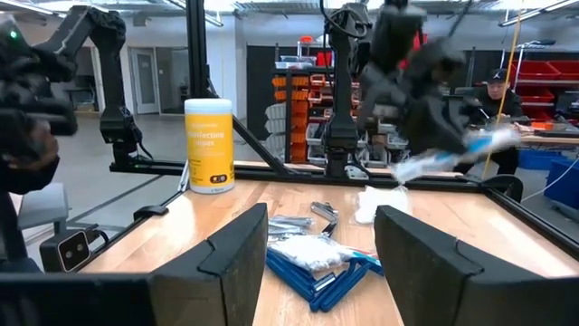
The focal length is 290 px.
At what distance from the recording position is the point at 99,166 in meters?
3.79

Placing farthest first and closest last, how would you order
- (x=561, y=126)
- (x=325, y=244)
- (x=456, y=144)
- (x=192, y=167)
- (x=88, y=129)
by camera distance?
(x=88, y=129)
(x=561, y=126)
(x=192, y=167)
(x=325, y=244)
(x=456, y=144)

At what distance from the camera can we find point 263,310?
34.4 cm

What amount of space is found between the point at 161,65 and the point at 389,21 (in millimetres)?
6026

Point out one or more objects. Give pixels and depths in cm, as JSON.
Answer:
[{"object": "white-and-yellow canister", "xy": [209, 145], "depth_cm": 66.1}]

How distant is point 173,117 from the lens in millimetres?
5625

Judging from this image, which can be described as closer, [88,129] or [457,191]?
[457,191]

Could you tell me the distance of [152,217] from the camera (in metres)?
0.57

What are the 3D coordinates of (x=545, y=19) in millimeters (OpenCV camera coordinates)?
(3923, -2234, 4484)

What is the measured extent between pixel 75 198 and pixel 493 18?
20.432 ft

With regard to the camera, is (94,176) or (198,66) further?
(94,176)

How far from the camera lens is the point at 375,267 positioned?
1.347ft

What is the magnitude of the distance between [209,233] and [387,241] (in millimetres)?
466

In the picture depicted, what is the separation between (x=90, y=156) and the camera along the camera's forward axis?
425.3 centimetres

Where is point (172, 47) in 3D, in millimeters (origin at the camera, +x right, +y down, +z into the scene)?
(-2227, -2179, 5441)

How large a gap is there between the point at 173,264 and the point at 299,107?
9.176 feet

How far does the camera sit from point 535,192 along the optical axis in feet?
9.58

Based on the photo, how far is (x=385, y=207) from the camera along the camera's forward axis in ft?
0.33
